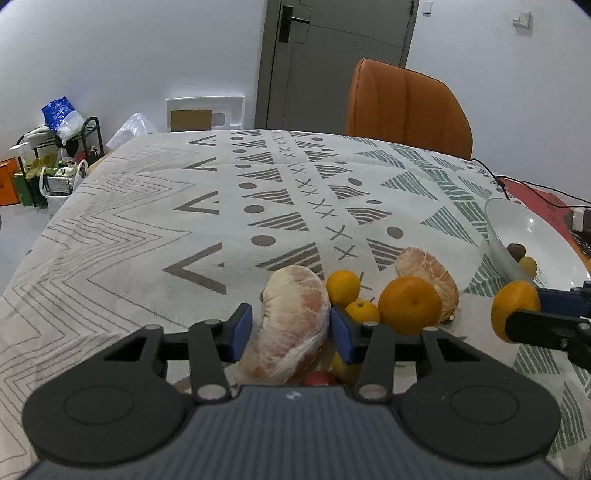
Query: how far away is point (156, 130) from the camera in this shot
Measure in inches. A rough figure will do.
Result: 55 in
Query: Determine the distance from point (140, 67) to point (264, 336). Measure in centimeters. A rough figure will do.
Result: 166 cm
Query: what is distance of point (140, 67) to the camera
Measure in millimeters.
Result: 1118 mm
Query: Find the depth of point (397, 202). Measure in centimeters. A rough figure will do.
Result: 29 cm
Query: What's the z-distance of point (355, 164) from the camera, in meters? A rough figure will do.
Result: 0.35 m
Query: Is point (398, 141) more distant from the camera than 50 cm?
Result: yep
